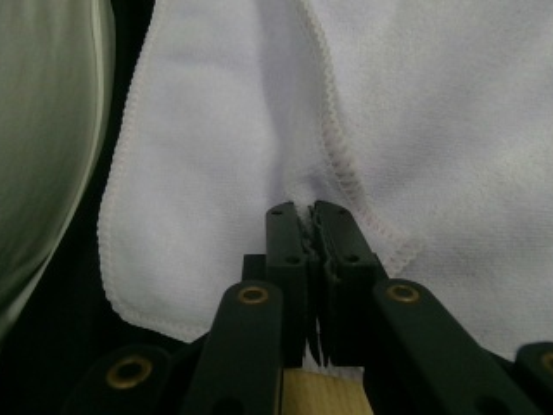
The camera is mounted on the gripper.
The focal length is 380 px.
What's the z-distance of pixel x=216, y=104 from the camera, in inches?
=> The depth of pixel x=216, y=104 is 6.1 inches.
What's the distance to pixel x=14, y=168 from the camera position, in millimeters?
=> Pixel x=14, y=168 has a depth from the camera of 149 millimeters.
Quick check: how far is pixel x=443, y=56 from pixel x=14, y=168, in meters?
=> Taking depth into account, pixel x=443, y=56 and pixel x=14, y=168 are 0.173 meters apart.
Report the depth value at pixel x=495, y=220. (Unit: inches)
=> In this image, the depth of pixel x=495, y=220 is roughly 4.6 inches.
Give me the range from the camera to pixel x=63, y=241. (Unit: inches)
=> Pixel x=63, y=241 sits 7.1 inches from the camera.
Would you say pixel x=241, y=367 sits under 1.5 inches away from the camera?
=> no
